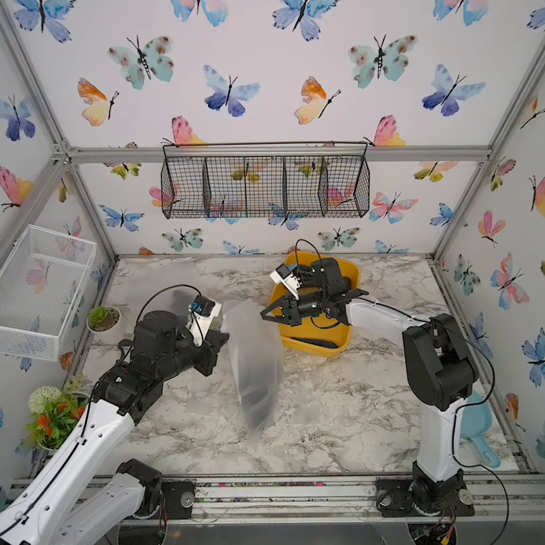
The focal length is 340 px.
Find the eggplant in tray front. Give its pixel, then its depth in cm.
(330, 345), 96.1 cm
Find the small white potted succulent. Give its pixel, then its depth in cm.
(101, 322), 94.7 cm
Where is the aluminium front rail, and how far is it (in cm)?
(339, 500), 76.4 cm
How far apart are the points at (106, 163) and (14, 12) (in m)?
0.36
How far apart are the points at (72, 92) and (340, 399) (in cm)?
103.1
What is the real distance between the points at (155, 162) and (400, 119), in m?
0.67
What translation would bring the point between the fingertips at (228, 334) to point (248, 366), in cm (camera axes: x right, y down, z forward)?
4.3, 7.9, 4.3
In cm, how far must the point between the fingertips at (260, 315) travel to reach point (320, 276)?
18.3
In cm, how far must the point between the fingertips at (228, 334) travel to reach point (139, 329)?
23.9
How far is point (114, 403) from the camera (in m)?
0.50
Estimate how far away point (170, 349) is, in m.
0.57
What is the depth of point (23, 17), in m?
0.73
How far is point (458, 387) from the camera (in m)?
0.54
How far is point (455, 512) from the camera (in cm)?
73.3
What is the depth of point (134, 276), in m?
1.18
